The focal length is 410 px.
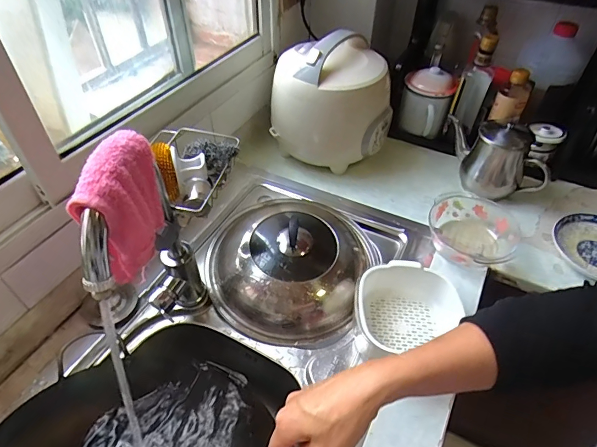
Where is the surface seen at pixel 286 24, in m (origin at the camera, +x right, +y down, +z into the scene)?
(-0.026, -0.430, 0.883)

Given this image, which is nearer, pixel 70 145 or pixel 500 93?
pixel 70 145

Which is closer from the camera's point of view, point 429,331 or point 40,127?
point 40,127

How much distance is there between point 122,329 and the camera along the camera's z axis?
0.636 m

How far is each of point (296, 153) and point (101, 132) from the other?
0.391 m

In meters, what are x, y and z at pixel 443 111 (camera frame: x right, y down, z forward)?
(0.322, -0.248, 0.905)

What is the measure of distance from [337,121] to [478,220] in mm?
334

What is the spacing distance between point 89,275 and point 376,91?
64.4 cm

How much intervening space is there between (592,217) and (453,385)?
2.040ft

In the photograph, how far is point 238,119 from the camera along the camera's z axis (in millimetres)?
922

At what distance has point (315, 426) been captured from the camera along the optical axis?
34.3 cm

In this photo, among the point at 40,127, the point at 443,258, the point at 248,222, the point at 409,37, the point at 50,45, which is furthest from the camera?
the point at 409,37

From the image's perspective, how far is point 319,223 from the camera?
0.735 metres

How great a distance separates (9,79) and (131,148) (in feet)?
0.656

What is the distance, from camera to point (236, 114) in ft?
3.009

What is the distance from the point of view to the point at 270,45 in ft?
2.873

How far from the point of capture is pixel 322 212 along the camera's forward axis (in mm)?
744

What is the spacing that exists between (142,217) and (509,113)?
77.8 cm

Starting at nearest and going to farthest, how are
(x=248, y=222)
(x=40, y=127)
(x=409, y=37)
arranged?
(x=40, y=127) < (x=248, y=222) < (x=409, y=37)

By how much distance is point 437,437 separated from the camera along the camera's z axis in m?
0.538

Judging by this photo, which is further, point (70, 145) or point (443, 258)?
point (443, 258)

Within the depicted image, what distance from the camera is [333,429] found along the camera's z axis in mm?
338

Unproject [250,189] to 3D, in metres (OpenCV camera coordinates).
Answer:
(-0.101, -0.072, 0.861)
